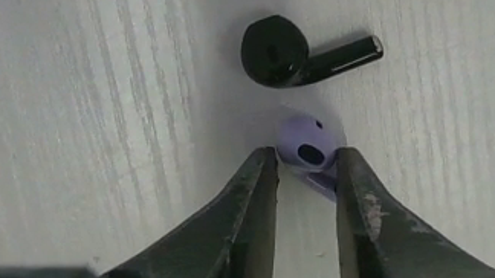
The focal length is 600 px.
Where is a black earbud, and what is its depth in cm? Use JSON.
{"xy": [275, 52], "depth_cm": 13.4}
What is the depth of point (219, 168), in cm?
14.9
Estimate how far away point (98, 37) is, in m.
0.137
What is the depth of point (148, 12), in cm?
13.6
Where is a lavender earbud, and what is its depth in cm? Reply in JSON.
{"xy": [306, 145], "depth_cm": 14.5}
